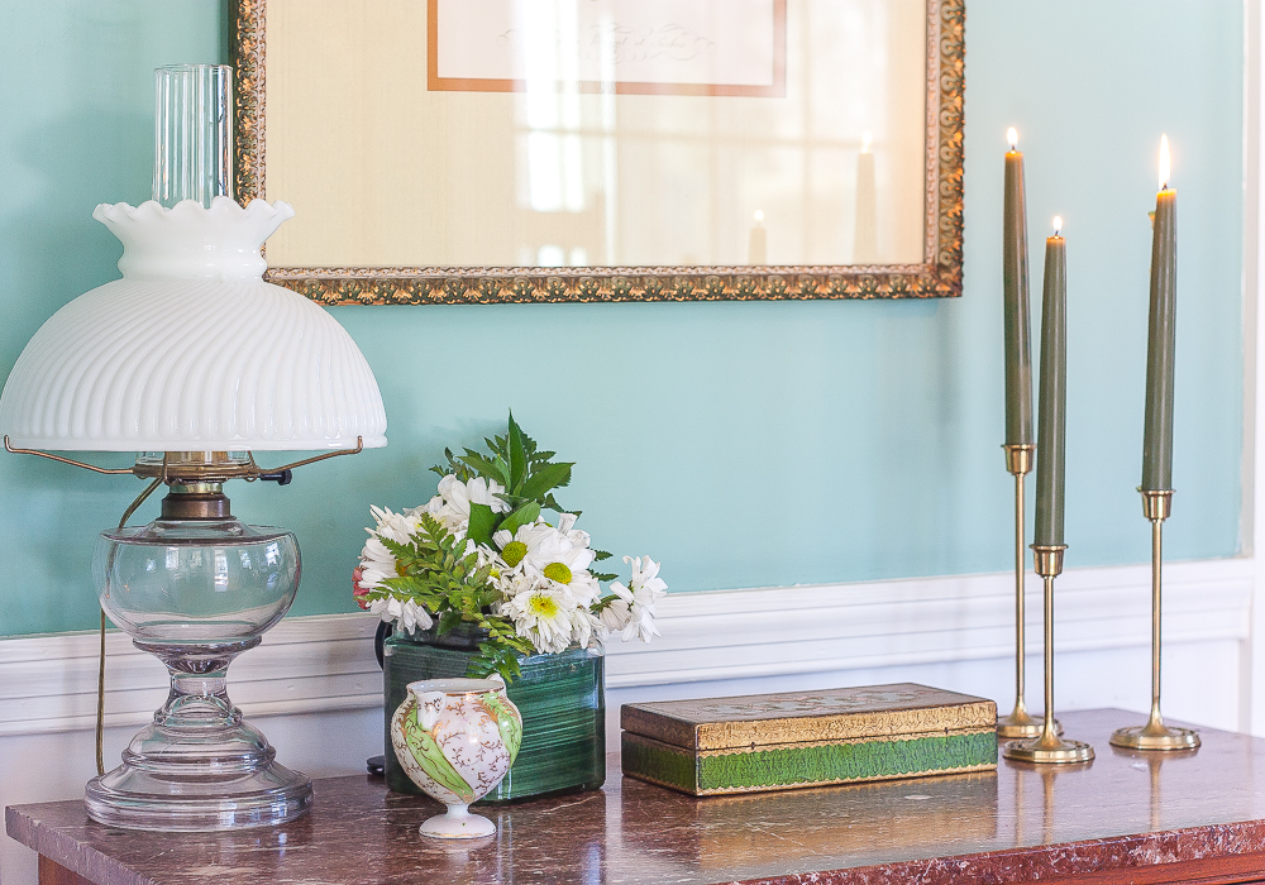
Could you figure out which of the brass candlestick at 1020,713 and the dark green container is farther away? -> the brass candlestick
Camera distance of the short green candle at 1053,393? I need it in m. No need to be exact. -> 1.6 meters
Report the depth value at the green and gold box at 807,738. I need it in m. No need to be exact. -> 1.5 meters
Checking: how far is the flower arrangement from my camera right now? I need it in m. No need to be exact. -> 1.4 meters
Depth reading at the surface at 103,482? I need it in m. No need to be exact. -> 1.5 meters
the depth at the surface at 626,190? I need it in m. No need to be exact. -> 1.6 meters
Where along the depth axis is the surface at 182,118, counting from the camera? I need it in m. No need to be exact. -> 1.4 meters
